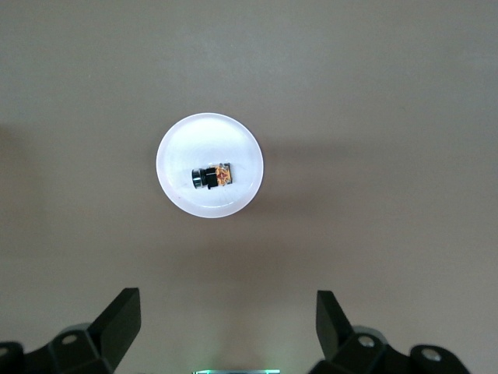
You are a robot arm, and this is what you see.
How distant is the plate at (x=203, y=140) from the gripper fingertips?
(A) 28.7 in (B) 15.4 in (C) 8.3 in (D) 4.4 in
B
